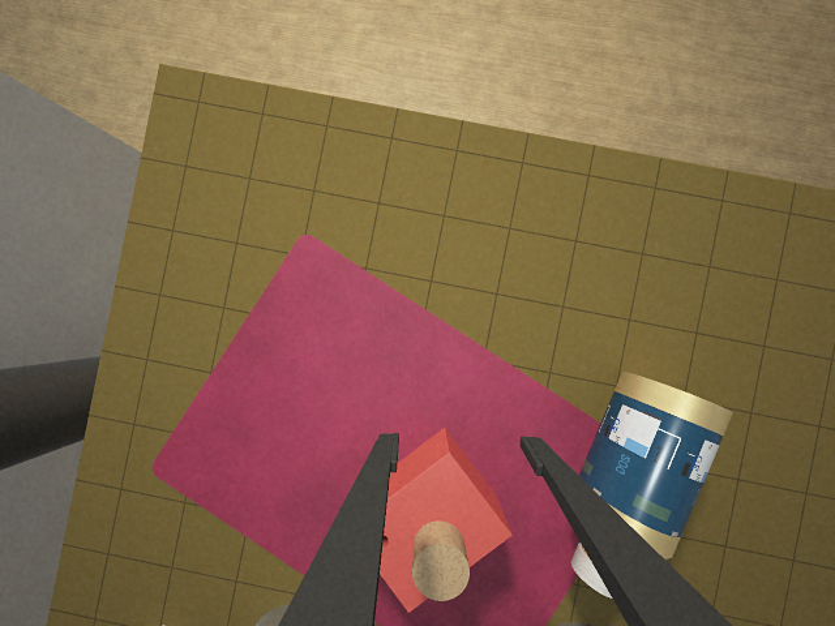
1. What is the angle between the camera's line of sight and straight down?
~1°
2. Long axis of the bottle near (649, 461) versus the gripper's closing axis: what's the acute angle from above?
~69°
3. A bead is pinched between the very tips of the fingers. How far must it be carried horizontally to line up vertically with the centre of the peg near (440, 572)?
~91 millimetres
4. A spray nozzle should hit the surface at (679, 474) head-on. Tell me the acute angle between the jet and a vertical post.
~3°
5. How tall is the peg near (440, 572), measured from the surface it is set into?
~21 millimetres
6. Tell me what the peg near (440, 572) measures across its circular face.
~32 millimetres
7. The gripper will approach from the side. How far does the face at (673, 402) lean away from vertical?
~57°
